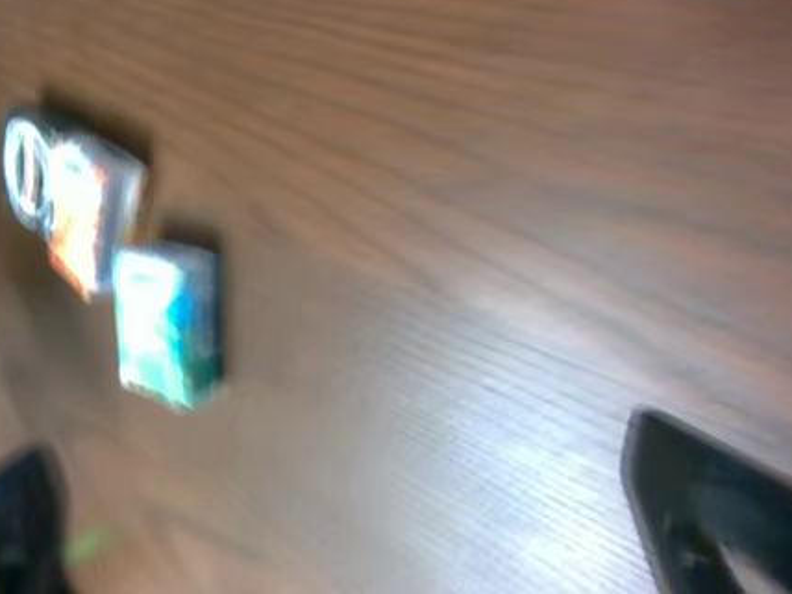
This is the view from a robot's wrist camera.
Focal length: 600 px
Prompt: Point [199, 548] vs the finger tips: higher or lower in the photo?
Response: lower

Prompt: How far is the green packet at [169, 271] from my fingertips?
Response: 0.198 meters

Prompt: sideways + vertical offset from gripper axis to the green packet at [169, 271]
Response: 0.073 meters left; 0.049 meters down

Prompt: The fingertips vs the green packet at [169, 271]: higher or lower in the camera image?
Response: lower

